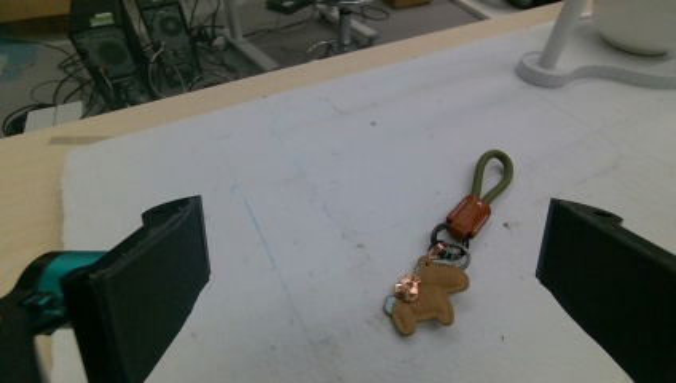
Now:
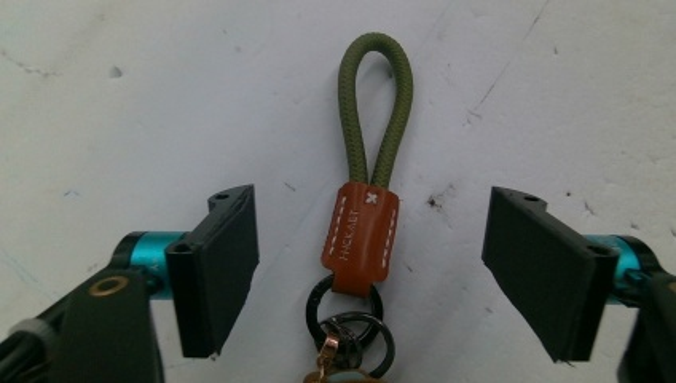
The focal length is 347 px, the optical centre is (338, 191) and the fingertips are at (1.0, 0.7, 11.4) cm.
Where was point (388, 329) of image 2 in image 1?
[469, 255]
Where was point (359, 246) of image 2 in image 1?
[467, 216]
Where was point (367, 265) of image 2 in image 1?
[468, 224]
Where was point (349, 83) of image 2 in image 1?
[482, 165]
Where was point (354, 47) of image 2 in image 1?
[487, 153]
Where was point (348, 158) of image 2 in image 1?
[472, 189]
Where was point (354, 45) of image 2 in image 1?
[489, 151]
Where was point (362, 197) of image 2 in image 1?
[475, 201]
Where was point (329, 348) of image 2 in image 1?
[437, 248]
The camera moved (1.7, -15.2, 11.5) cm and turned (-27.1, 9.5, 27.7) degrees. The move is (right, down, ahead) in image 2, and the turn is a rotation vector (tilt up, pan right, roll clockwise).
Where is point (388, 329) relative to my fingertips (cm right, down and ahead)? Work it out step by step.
Same point in image 1: (469, 255)
Lens distortion: small
Without the rotation = (469, 255) rotated by (27.1, -9.5, -27.7) degrees = (388, 37)
Parallax in y = 37 - 329 = -292 px
Pixels from centre = 37 - 191 = -154 px
Depth = (focal length * move down - pixels from centre * move ahead) / parallax = (347 * (-15.2) - (-154) * 11.5) / (-292) = (-5274.4 - (-1771)) / (-292) = -3503.4 / (-292) = 12.0 cm
Right of the camera = (x - centre x) * depth / focal length = (388 - 338) * 12.0 / 347 = 1.7 cm
Down from the camera = (y - centre y) * depth / focal length = (329 - 191) * 12.0 / 347 = 4.8 cm
From the fingertips = (right, down, depth) - fingertips = (1.7, 4.8, 12.0) - (1.0, 0.7, 11.4) = (0.7, 4.1, 0.6) cm
Between the fingers? no
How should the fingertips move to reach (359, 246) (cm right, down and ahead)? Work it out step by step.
Same point in image 1: (467, 216)
Lens distortion: small
Without the rotation = (467, 216) rotated by (27.1, -9.5, -27.7) degrees = (372, -3)
Parallax in y = -3 - 246 = -249 px
Pixels from centre = -3 - 191 = -194 px
Depth = (focal length * move down - pixels from centre * move ahead) / parallax = (347 * (-15.2) - (-194) * 11.5) / (-249) = (-5274.4 - (-2231)) / (-249) = -3043.4 / (-249) = 12.2 cm
Right of the camera = (x - centre x) * depth / focal length = (359 - 338) * 12.2 / 347 = 0.7 cm
Down from the camera = (y - centre y) * depth / focal length = (246 - 191) * 12.2 / 347 = 1.9 cm
From the fingertips = (right, down, depth) - fingertips = (0.7, 1.9, 12.2) - (1.0, 0.7, 11.4) = (-0.3, 1.2, 0.8) cm
Between the fingers? maybe
